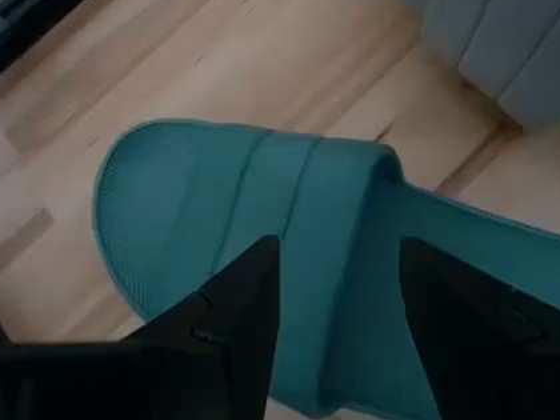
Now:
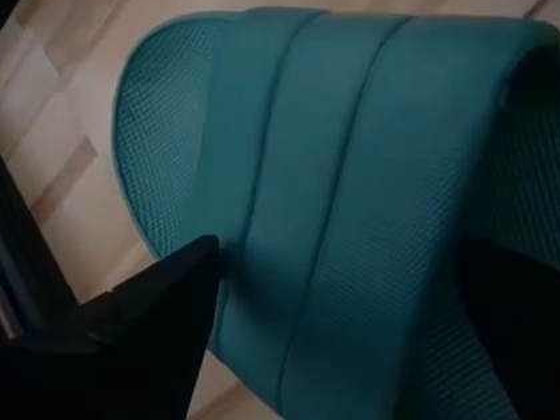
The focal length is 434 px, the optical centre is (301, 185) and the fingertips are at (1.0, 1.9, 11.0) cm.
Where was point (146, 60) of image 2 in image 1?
[130, 149]
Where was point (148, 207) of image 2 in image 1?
[123, 260]
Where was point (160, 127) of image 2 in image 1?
[138, 200]
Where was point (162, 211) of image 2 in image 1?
[134, 265]
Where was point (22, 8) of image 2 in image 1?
out of view
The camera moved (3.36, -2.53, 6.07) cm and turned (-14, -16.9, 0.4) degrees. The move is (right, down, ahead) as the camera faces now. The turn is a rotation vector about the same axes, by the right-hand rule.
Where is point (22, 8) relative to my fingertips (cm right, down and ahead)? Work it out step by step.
Same point in image 1: out of view, so can't triangulate
Estimated depth ~ 22.9 cm
Right of the camera ~ -15.0 cm
Down from the camera ~ -9.5 cm
From the fingertips = (right, down, depth) - fingertips = (-15.0, -9.5, 22.9) - (1.0, 1.9, 11.0) = (-16.0, -11.4, 11.9) cm
Is that point where the fingertips would close? no
